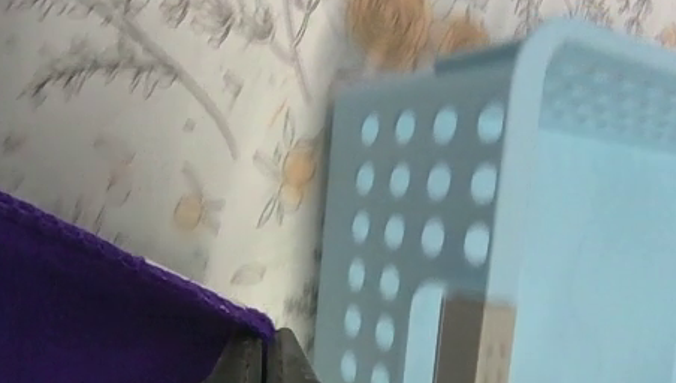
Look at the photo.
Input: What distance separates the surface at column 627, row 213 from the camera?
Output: 13.2 in
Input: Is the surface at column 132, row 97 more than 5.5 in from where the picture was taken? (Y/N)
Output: Y
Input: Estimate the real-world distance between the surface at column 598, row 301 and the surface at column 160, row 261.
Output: 9.0 in
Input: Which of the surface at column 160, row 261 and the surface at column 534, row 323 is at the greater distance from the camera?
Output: The surface at column 534, row 323
